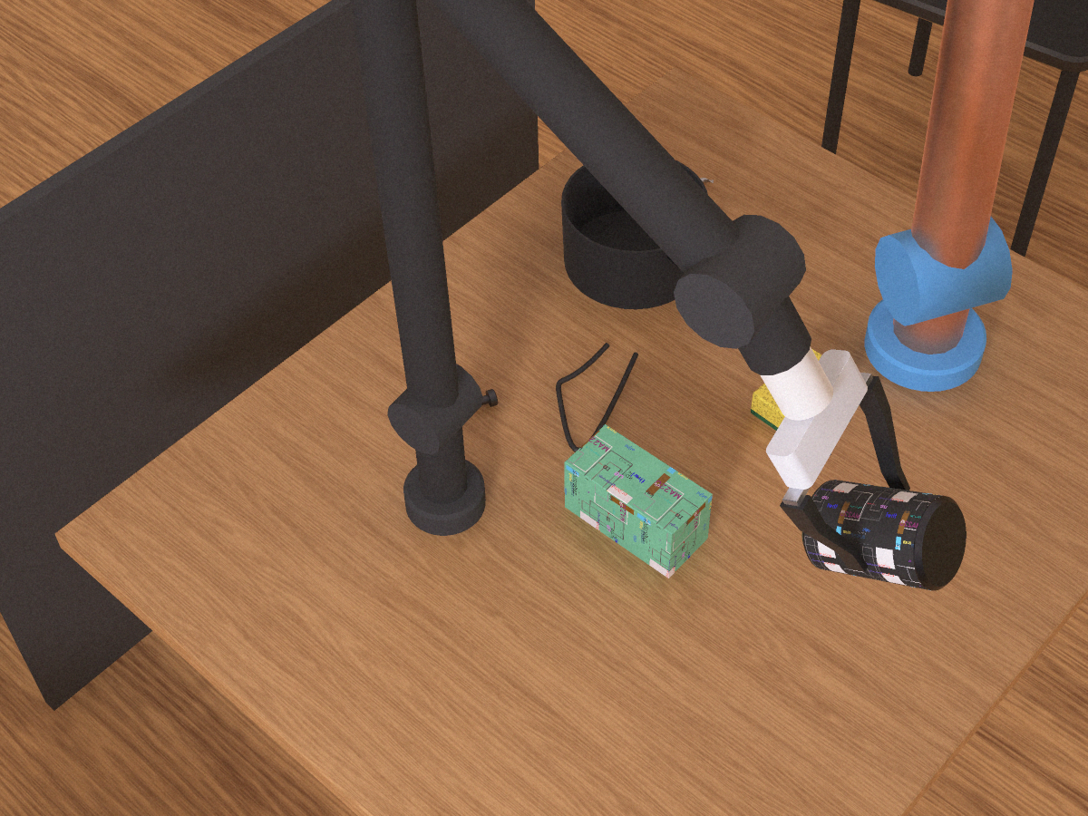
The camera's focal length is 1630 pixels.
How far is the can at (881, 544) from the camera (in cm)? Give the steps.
Physical size ≈ 7.2 cm
Endpoints: (875, 578), (893, 488)
Size in pixels = sqrt((893 - 875)^2 + (578 - 488)^2) = 92 px
Distance from the camera = focal length * physical size / size in pixels = 1630 * 7.2 / 92 = 127.6 cm
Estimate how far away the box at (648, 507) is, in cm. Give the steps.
Physical size ≈ 15.9 cm
Endpoints: (572, 455), (701, 543)
Size in pixels = sqrt((701 - 572)^2 + (543 - 455)^2) = 156 px
Distance from the camera = focal length * physical size / size in pixels = 1630 * 15.9 / 156 = 166.1 cm
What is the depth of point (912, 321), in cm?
172.9
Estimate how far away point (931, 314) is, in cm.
172.3
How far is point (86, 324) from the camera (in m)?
1.972
